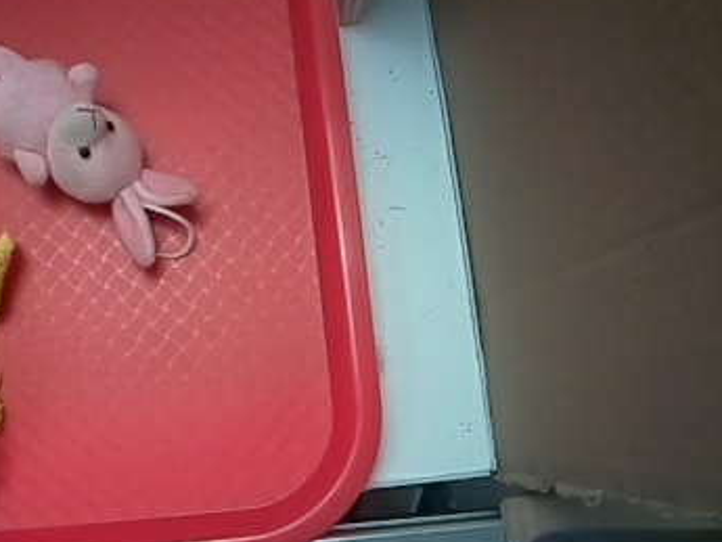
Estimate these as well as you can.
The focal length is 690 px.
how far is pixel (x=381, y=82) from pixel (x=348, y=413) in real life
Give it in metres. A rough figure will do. Roughly 0.15 m.
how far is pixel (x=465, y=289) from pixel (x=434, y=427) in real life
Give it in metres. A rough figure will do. Roughly 0.06 m.
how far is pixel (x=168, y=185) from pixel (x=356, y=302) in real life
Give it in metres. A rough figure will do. Roughly 0.09 m.
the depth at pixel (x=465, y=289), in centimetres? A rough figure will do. It's about 32 cm away.
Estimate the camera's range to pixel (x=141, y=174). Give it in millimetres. That's 279 mm.
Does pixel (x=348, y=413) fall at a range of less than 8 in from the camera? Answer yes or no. No
